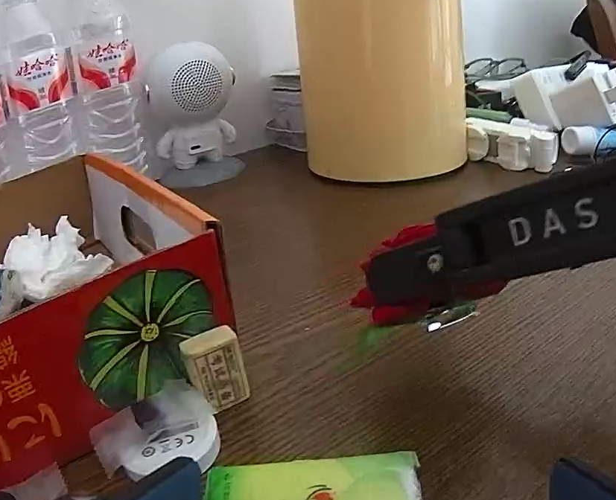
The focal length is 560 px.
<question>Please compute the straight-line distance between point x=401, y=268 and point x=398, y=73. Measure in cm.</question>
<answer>I get 28.0 centimetres.</answer>
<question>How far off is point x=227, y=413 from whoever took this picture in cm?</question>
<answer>It's roughly 21.8 centimetres from the lens.</answer>
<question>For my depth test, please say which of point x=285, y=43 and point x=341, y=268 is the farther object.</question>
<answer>Point x=285, y=43 is further.</answer>
